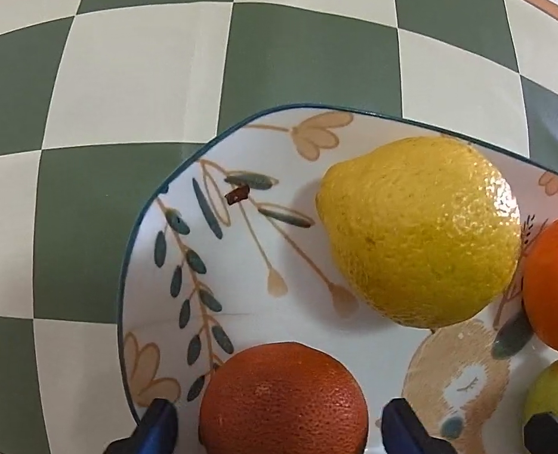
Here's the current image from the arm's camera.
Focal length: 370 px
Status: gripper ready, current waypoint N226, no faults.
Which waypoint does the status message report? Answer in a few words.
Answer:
Waypoint N226
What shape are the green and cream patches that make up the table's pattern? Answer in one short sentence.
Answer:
The patches are square.
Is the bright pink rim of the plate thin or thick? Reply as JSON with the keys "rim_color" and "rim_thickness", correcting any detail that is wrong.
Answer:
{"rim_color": "blue, not bright pink", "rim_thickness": "thin"}
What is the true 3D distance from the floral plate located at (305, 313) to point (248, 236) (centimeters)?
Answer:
3.6 centimeters
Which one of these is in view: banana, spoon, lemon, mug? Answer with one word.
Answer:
Lemon
